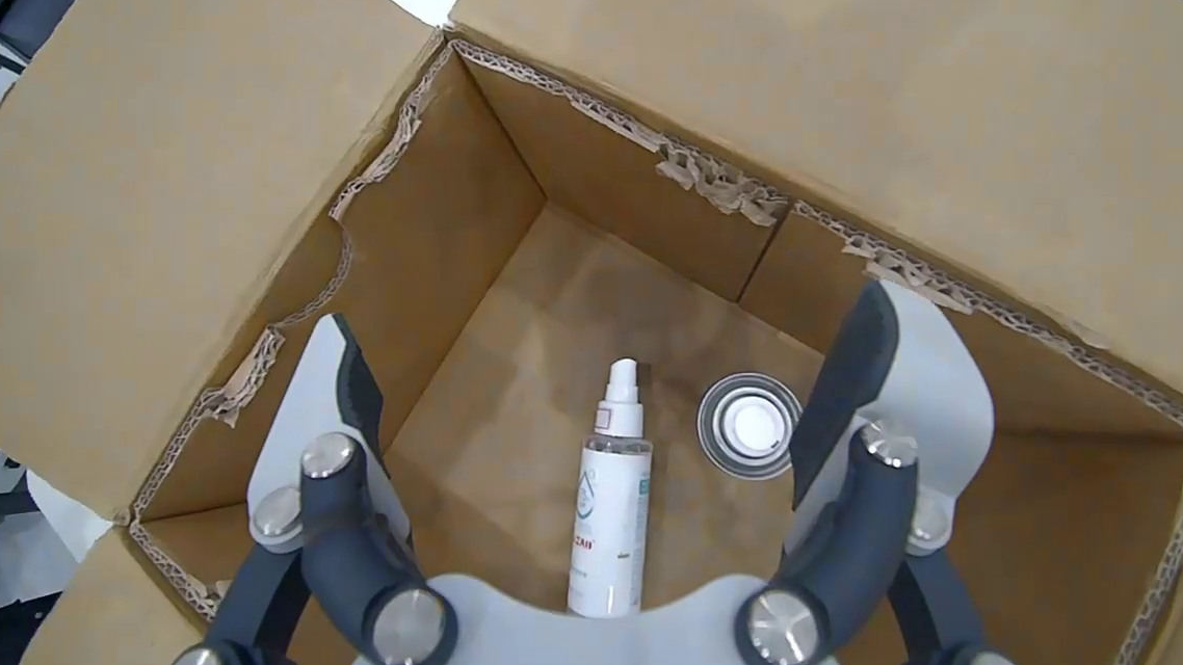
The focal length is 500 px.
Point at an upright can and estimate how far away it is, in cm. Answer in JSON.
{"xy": [748, 427], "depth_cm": 28.7}
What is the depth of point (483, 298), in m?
0.329
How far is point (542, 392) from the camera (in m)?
0.311
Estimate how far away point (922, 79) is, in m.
0.153
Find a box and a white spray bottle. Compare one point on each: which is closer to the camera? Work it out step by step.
Box: pixel (612, 164), depth: about 22.2 cm
White spray bottle: pixel (612, 515), depth: about 25.7 cm
Compare the depths: 22.2 < 25.7
Closer: box
